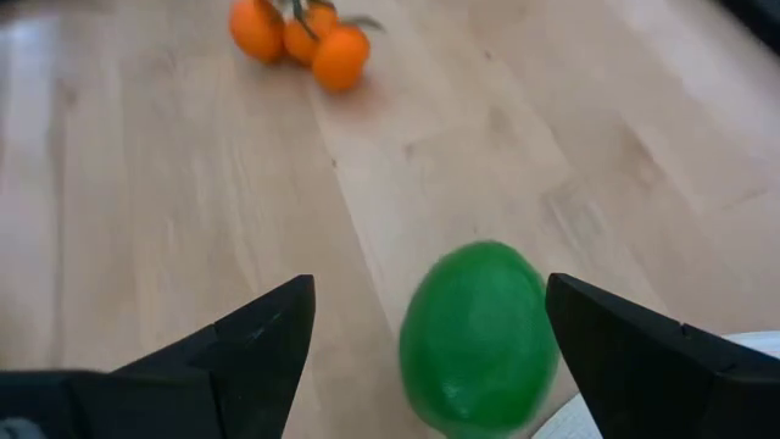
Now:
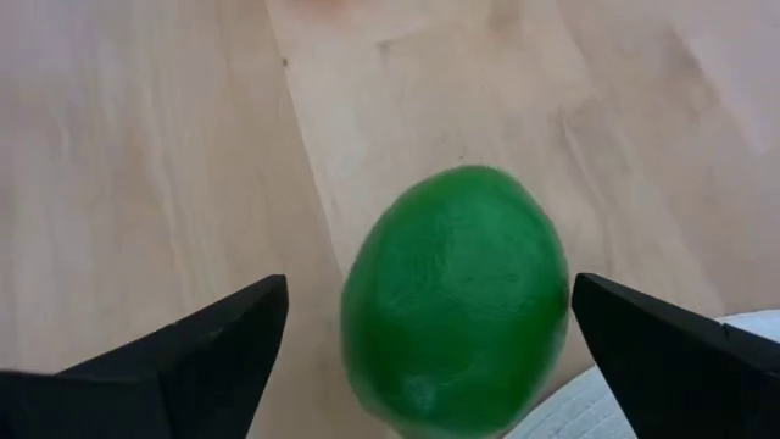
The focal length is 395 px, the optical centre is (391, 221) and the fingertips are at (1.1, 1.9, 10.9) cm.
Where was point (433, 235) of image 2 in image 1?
[462, 295]
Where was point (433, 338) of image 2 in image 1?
[467, 362]
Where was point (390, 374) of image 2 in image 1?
[438, 390]
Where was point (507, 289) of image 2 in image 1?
[515, 329]
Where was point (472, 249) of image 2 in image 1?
[489, 302]
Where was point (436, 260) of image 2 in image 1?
[466, 311]
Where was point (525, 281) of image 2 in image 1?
[527, 323]
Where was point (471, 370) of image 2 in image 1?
[495, 382]
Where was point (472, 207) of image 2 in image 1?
[485, 272]
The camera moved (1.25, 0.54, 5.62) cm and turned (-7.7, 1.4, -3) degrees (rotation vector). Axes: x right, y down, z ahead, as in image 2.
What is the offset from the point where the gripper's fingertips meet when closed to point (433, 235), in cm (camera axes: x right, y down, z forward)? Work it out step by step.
Same point in image 1: (462, 295)
Lens distortion: small
With the camera's turn undone = (462, 295) rotated by (7.7, -1.4, 3) degrees = (448, 244)
Parallax in x = 448 - 433 = 15 px
Pixels from centre = 448 - 391 = 57 px
Depth = (focal length * move right - pixels from centre * move ahead) / parallax = (395 * 1.25 - 57 * 5.62) / 15 = (493.75 - 320.34) / 15 = 173.41 / 15 = 11.6 cm
Right of the camera = (x - centre x) * depth / focal length = (433 - 391) * 11.6 / 395 = 1.2 cm
Down from the camera = (y - centre y) * depth / focal length = (235 - 221) * 11.6 / 395 = 0.4 cm
From the fingertips = (right, down, depth) - fingertips = (1.2, 0.4, 11.6) - (1.1, 1.9, 10.9) = (0.1, -1.5, 0.7) cm
Would closing now pinch that exact spot? maybe
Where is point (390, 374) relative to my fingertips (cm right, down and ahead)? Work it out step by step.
Same point in image 1: (438, 390)
Lens distortion: small
With the camera's turn undone = (438, 390) rotated by (7.7, -1.4, 3) degrees = (419, 332)
Parallax in y = 332 - 374 = -42 px
Pixels from centre = 332 - 221 = 111 px
Depth = (focal length * move down - pixels from centre * move ahead) / parallax = (395 * 0.54 - 111 * 5.62) / (-42) = (213.3 - 623.82) / (-42) = -410.52 / (-42) = 9.8 cm
Right of the camera = (x - centre x) * depth / focal length = (390 - 391) * 9.8 / 395 = 0.0 cm
Down from the camera = (y - centre y) * depth / focal length = (374 - 221) * 9.8 / 395 = 3.8 cm
From the fingertips = (right, down, depth) - fingertips = (0.0, 3.8, 9.8) - (1.1, 1.9, 10.9) = (-1.1, 1.9, -1.1) cm
Would closing now pinch that exact spot? maybe
